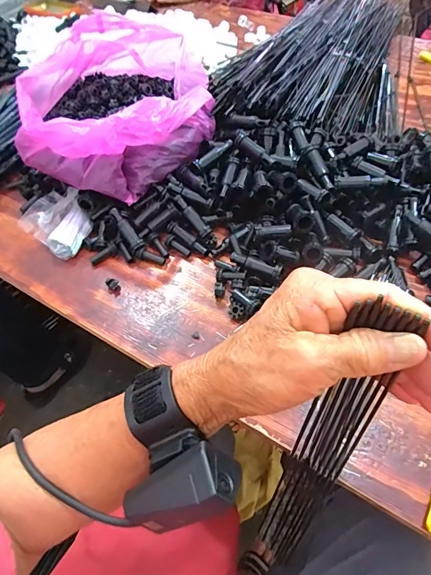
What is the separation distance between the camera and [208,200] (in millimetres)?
512

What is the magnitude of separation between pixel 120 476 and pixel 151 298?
25.7 cm

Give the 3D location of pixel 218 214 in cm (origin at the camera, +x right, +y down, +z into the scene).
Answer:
(0.4, -9.8, 51.7)

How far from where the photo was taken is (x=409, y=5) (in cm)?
153.7

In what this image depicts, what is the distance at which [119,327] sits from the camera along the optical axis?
0.46 meters

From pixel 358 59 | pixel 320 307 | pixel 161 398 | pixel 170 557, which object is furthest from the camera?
pixel 358 59

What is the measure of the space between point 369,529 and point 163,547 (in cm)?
24.2

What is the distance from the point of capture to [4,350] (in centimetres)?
98.3

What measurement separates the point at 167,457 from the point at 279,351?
0.10 m

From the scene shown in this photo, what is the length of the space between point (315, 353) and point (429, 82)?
0.75m

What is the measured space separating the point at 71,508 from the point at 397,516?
26.8 centimetres

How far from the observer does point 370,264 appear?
18.33 inches

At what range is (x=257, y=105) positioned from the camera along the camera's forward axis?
0.56 metres

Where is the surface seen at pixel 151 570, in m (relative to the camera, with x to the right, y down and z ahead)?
(-0.071, 0.317, 0.432)

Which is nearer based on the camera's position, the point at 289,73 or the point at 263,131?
the point at 263,131

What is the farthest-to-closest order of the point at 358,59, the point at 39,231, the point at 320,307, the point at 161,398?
1. the point at 358,59
2. the point at 39,231
3. the point at 161,398
4. the point at 320,307

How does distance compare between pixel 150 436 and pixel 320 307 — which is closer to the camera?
pixel 320 307

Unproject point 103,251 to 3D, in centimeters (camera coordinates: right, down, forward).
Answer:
(-14.8, -4.8, 50.9)

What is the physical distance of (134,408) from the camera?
237 mm

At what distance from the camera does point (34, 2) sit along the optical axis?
1037 millimetres

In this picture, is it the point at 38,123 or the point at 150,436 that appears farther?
the point at 38,123

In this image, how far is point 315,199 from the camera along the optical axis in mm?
477

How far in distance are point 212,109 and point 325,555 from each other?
0.60 m
